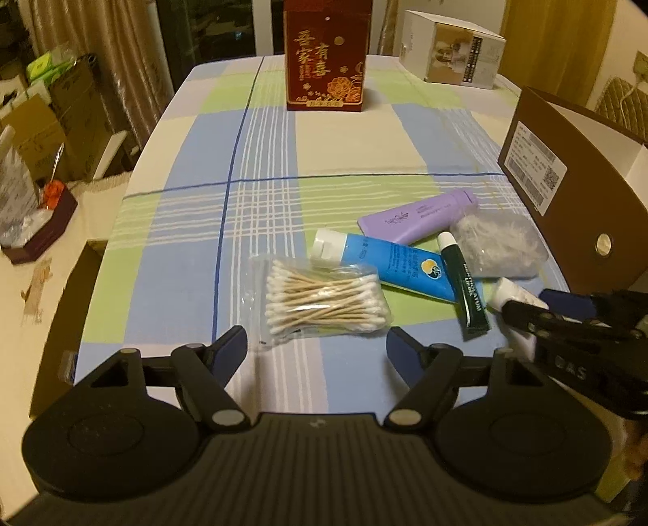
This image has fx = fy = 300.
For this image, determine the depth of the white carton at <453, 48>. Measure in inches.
16.8 in
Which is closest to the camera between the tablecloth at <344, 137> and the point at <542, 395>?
The point at <542, 395>
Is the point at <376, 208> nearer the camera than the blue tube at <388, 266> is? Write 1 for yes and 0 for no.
0
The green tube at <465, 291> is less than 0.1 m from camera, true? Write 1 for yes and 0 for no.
0
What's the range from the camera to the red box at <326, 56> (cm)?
32.0 cm
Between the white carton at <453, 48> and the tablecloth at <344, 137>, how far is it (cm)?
34.4 cm
